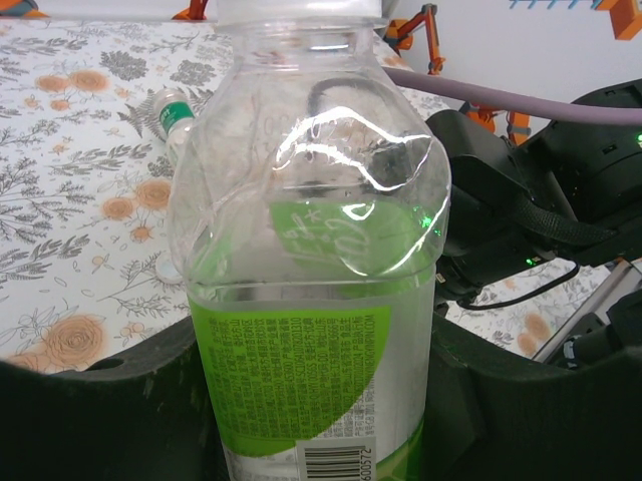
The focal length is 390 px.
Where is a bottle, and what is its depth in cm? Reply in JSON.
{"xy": [308, 202], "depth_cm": 7.0}
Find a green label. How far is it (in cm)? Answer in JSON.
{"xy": [288, 371], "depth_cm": 7.5}
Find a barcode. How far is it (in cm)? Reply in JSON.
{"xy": [324, 461], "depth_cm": 8.1}
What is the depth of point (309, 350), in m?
0.07
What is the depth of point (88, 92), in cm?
47.7
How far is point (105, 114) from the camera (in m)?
0.47
